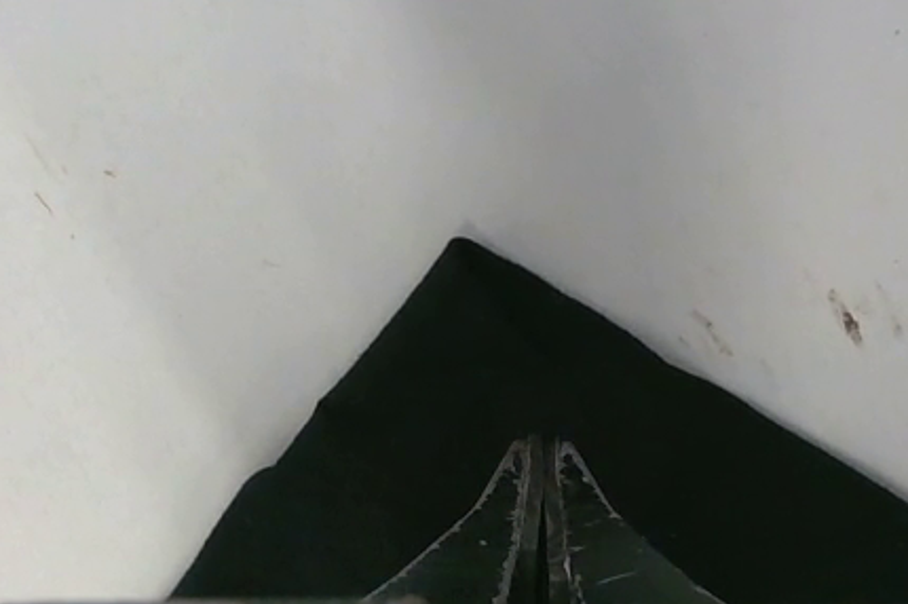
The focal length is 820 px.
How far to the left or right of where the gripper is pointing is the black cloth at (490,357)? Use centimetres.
left: 1.1
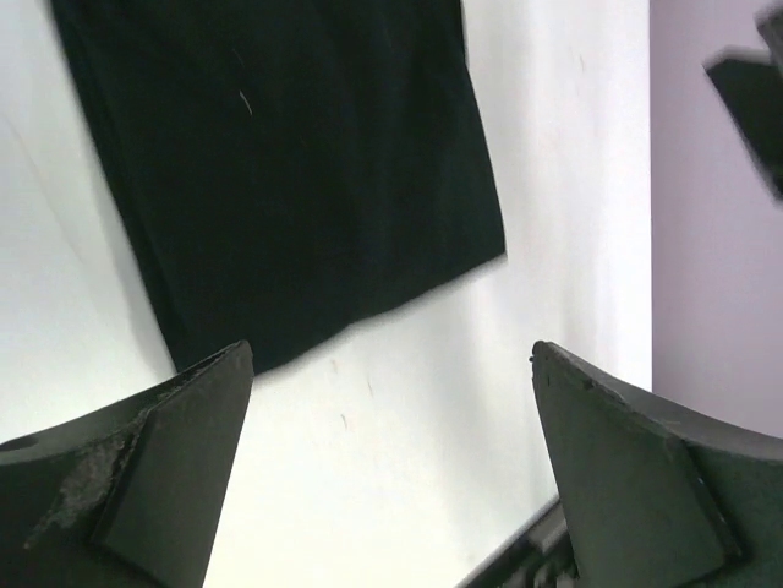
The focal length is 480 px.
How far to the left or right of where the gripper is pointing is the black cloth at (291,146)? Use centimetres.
left: 5.7
